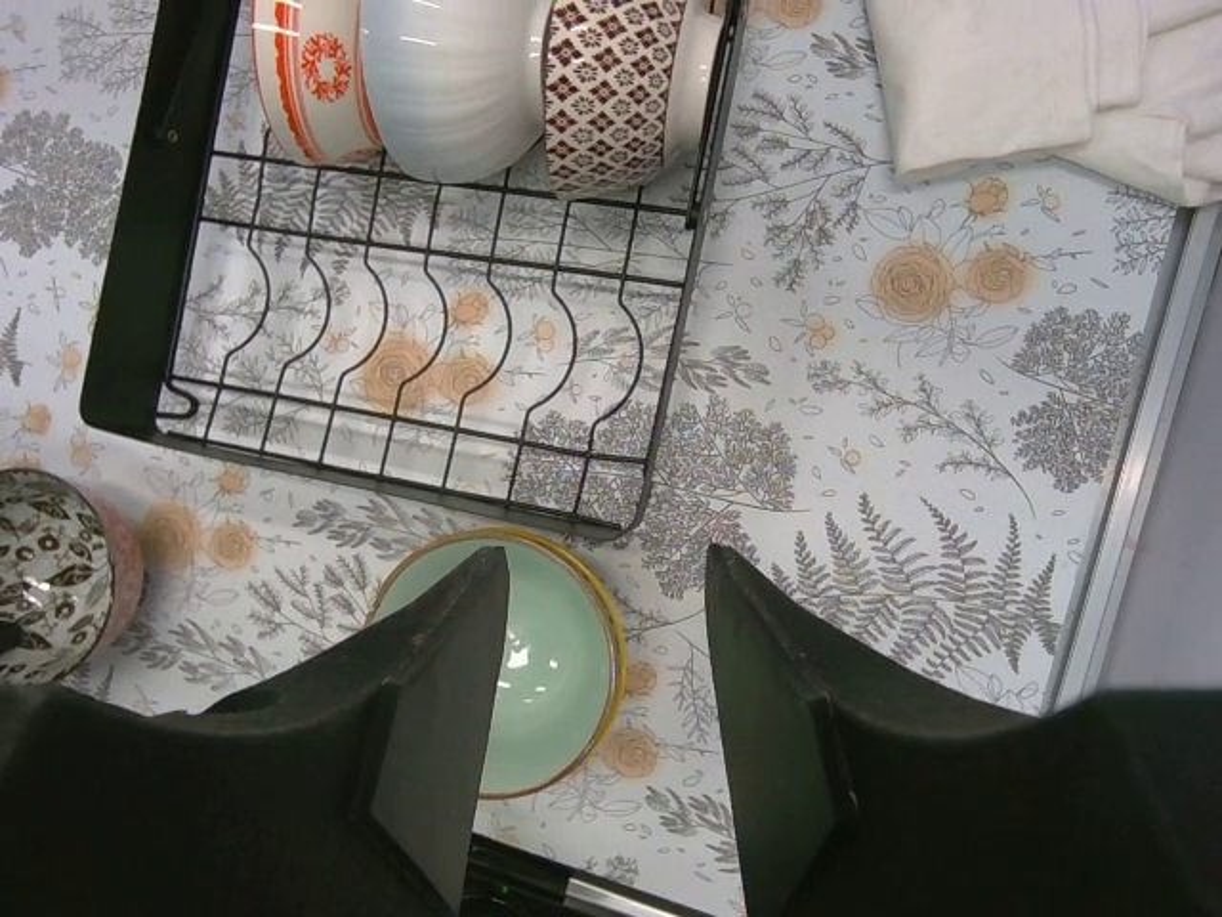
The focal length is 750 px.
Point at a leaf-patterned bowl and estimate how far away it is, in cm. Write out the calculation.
Position in the image: (69, 553)
Edges: (71, 484), (71, 669)
Apparent size = 669 - 484 = 185 px
Physical size ≈ 10.3 cm
Distance from the camera = focal length × physical size / apparent size = 750 × 10.3 / 185 = 41.8 cm
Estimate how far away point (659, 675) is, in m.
0.397
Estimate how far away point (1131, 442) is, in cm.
36.4
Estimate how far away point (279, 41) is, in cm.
31.2
